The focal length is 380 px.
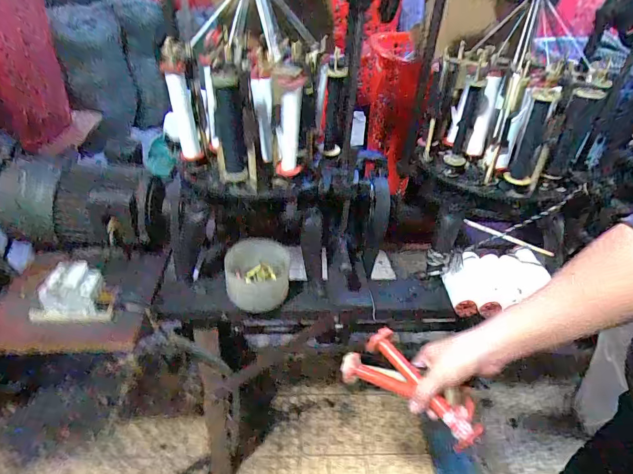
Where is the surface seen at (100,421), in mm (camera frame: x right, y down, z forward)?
(-660, 567, 1152)

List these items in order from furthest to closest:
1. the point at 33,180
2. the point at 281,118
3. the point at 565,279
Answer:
the point at 33,180
the point at 281,118
the point at 565,279

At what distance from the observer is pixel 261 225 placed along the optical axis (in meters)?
0.692

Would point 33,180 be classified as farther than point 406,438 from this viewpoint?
No

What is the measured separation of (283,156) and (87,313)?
1.375ft

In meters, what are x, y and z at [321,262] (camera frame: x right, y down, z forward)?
(0.010, 0.050, 0.743)

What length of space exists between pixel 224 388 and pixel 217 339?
0.148 metres

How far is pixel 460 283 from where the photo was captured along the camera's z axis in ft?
2.629

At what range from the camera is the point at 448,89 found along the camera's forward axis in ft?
2.354

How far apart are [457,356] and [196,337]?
19.97 inches

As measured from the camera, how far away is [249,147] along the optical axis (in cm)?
59.5

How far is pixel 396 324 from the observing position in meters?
0.724

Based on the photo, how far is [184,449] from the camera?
109.3 centimetres

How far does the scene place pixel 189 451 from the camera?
3.575ft

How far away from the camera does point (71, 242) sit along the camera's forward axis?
73.5cm

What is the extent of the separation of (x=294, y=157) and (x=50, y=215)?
48.2cm

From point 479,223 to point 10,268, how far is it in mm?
1016

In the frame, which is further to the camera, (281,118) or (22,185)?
(22,185)

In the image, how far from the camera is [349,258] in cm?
75.4

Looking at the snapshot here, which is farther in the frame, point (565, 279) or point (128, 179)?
point (128, 179)

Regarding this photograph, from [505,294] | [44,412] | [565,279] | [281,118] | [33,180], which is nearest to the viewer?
[565,279]

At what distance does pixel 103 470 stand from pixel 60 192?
0.813 metres

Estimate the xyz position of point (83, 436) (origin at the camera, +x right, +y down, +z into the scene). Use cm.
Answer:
(-68.9, 59.0, 111.4)
